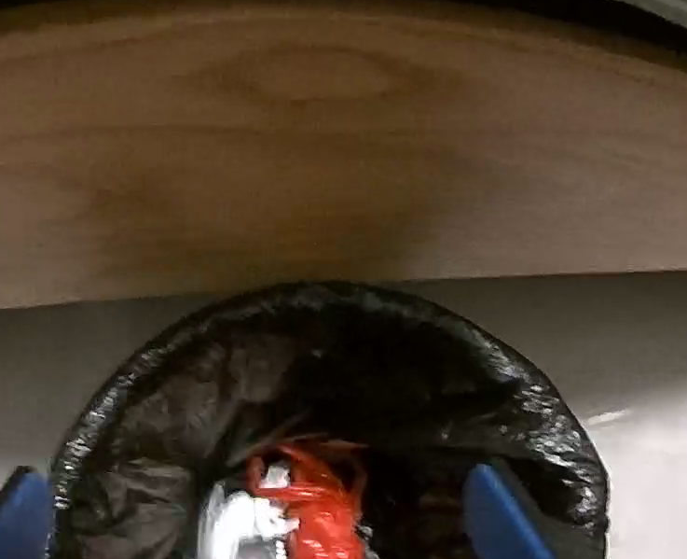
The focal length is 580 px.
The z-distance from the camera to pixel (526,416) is 11.2 inches.
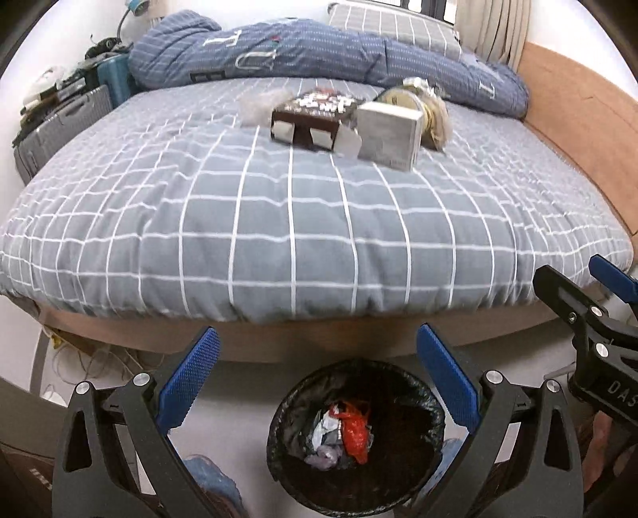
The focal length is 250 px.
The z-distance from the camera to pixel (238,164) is 9.1 inches.
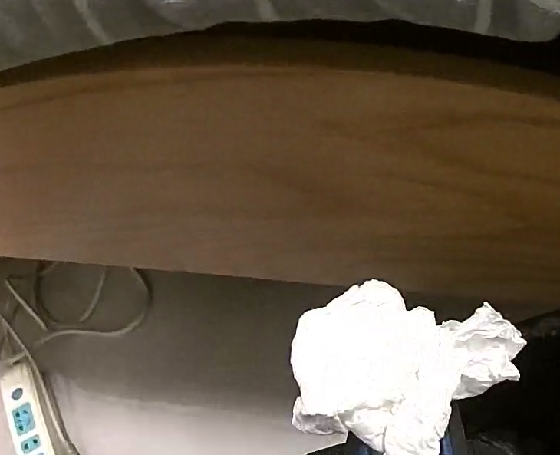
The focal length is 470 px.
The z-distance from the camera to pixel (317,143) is 6.6 inches.
